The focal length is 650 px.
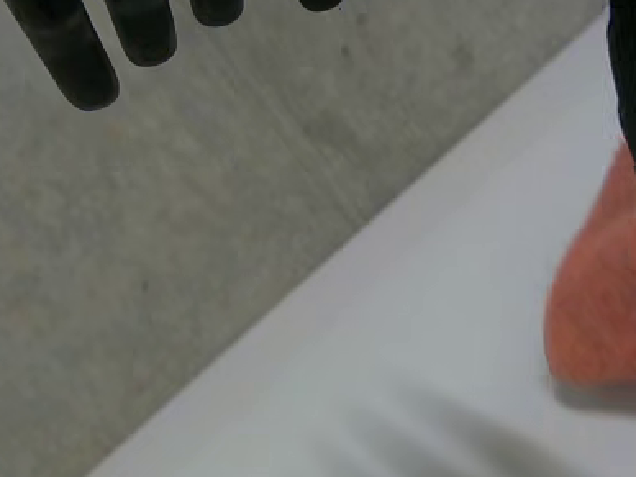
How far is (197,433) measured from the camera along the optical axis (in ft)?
1.637

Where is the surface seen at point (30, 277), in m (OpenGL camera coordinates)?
(-0.259, -0.036, -0.586)

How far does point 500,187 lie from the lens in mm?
498

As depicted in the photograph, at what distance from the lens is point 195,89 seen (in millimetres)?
626

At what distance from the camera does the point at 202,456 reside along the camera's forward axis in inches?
18.00

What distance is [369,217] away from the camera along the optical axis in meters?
0.682

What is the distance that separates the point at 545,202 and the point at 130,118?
385 millimetres

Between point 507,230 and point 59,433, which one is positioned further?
point 59,433

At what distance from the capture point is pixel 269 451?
1.292 ft

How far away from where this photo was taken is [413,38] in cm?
69.5

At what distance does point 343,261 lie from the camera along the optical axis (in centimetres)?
62.1

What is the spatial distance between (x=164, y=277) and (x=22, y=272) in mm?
125

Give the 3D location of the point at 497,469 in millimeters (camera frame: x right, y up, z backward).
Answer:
(71, -92, -251)

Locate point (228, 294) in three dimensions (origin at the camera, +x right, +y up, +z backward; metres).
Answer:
(-0.088, -0.055, -0.641)

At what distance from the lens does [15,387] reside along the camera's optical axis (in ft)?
1.919

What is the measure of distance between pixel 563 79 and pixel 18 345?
1.897ft

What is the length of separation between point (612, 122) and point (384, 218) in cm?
25.3

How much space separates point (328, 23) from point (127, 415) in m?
0.437

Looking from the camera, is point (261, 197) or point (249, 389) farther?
point (261, 197)

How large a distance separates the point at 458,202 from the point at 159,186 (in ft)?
0.919
